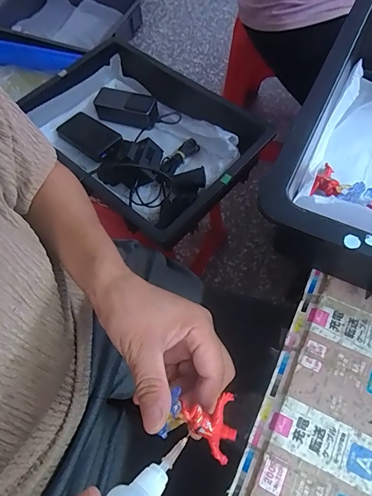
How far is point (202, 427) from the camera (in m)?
0.241
